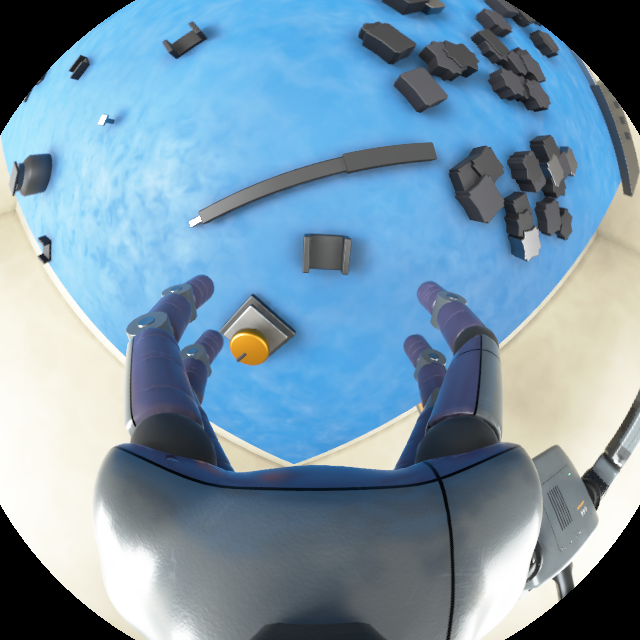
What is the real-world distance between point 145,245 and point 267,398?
0.323 meters

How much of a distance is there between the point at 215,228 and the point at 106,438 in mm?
1736

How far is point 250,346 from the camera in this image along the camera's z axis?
10.21 inches

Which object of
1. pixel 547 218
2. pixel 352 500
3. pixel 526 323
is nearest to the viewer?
pixel 352 500

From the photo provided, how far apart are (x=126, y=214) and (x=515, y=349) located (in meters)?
2.003

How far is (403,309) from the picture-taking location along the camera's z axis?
29.5 cm

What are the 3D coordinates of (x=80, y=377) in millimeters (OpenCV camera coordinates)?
(-1758, 422, 907)

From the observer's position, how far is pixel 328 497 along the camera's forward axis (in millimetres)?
23

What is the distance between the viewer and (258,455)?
1855 mm

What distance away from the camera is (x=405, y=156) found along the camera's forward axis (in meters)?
0.184

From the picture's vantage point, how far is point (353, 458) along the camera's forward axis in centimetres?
163.1

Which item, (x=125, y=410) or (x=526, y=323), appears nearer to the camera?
(x=125, y=410)

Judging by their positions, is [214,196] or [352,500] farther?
[214,196]

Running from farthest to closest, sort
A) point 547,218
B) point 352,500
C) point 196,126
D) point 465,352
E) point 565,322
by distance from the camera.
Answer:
point 565,322, point 547,218, point 196,126, point 465,352, point 352,500

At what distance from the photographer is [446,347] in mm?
330

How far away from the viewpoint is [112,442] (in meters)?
0.881

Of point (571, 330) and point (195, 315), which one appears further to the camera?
point (571, 330)

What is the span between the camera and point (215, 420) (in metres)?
0.416

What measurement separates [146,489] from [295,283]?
0.870 ft

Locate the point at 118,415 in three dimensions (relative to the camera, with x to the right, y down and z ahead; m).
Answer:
(-1.473, 0.698, 1.044)

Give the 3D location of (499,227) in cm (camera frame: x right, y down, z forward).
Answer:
(26.3, -13.6, 23.2)

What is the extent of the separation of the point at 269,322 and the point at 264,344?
0.034 m

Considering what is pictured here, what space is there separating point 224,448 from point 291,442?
166.4 centimetres
